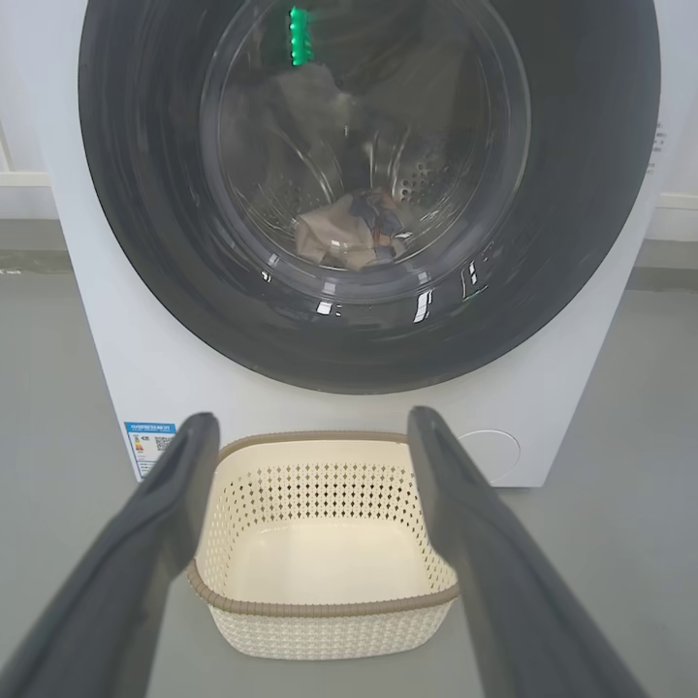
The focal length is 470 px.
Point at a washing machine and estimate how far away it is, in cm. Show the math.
Position in the image: (359, 173)
Edge pixels: (67, 243), (640, 243)
Size in pixels = 640 - 67 = 573 px
Actual size ~ 56.0 cm
Distance from the camera = focal length * actual size / size in pixels = 470 * 56.0 / 573 = 45.9 cm
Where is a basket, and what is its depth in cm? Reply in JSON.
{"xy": [320, 575], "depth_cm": 54.8}
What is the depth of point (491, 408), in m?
0.561
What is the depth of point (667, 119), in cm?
39.6
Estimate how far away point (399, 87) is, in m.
0.426
